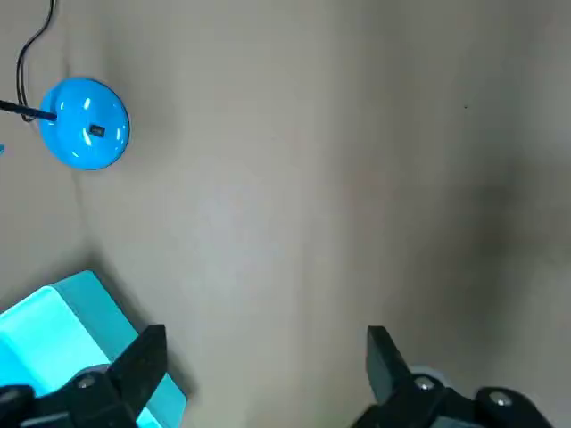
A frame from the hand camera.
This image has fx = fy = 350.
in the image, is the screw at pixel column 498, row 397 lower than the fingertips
Yes
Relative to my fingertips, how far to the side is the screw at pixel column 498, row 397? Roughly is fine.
Right 65 mm
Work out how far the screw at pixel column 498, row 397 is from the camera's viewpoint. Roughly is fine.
90 mm
